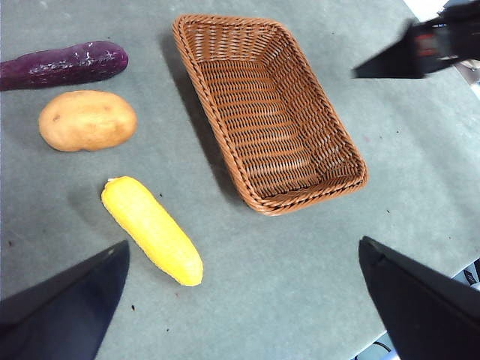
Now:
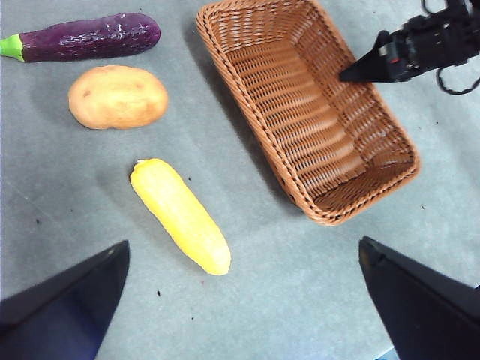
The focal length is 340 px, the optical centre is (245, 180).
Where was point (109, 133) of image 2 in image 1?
[79, 155]
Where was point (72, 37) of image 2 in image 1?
[41, 66]
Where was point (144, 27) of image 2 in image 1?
[112, 54]
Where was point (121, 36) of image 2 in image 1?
[90, 63]
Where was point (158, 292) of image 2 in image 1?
[133, 307]
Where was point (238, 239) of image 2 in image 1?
[211, 250]
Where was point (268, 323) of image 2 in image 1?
[244, 330]
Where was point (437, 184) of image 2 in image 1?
[400, 188]
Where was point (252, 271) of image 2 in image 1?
[225, 281]
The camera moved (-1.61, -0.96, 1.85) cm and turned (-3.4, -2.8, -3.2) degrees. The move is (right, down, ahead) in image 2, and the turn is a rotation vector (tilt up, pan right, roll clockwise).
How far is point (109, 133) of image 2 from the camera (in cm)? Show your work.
Same point in image 1: (79, 155)
Lens distortion: small
With the camera's turn undone = (79, 155) rotated by (3.4, 2.8, 3.2) degrees = (100, 127)
Parallax in x = 100 - 109 = -9 px, too small to triangulate
Depth: about 36.2 cm
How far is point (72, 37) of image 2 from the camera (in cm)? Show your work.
Same point in image 1: (41, 66)
Lens distortion: small
With the camera's turn undone = (41, 66) rotated by (3.4, 2.8, 3.2) degrees = (66, 36)
Parallax in x = 66 - 72 = -6 px, too small to triangulate
Depth: about 35.5 cm
